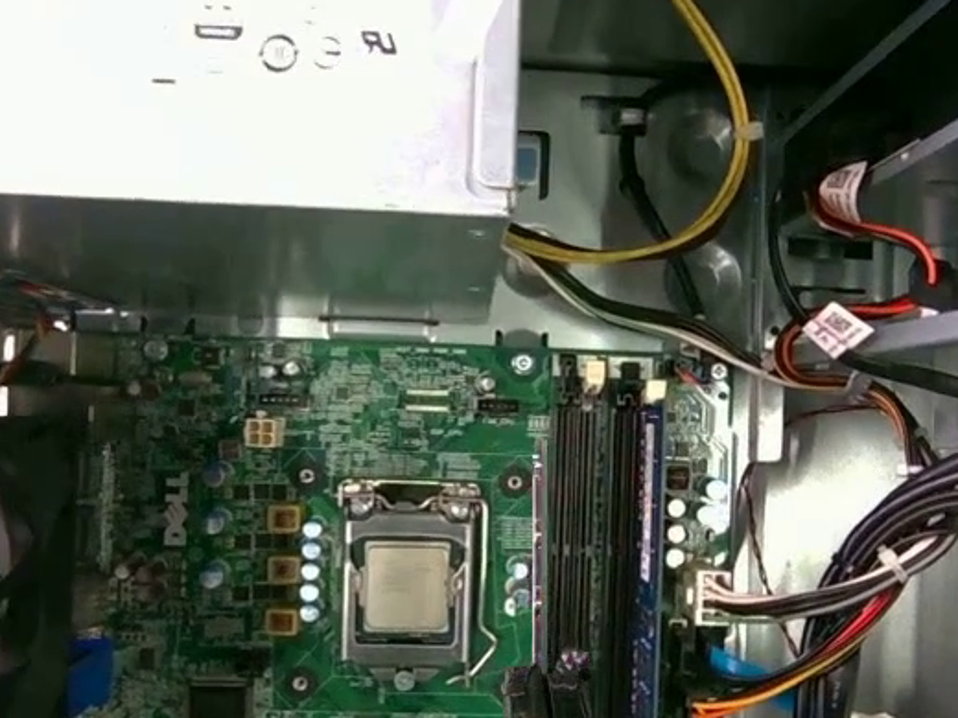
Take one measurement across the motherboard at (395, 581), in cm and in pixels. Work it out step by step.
Actual size ≈ 19.9 cm
Edge pixels: (98, 571), (667, 591)
Size in the image = √((667 − 98)² + (591 − 571)²) = 569 px
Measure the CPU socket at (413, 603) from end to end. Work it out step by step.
Actual size ≈ 6.6 cm
Edge pixels: (413, 483), (413, 669)
Size in the image = 669 − 483 = 186 px
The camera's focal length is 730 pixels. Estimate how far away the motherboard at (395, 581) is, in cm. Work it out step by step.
Distance = focal length × actual size ÷ size in the image = 730 × 19.9 ÷ 569 = 25.5 cm
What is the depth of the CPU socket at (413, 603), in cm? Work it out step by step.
Distance = focal length × actual size ÷ size in the image = 730 × 6.6 ÷ 186 = 25.9 cm
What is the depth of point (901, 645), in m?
0.293
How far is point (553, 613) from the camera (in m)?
0.263
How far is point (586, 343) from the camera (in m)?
0.278
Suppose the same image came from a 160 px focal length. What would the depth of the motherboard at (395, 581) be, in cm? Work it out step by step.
Distance = focal length × actual size ÷ size in the image = 160 × 19.9 ÷ 569 = 5.6 cm
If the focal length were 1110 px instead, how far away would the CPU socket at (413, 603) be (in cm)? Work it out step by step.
Distance = focal length × actual size ÷ size in the image = 1110 × 6.6 ÷ 186 = 39.4 cm
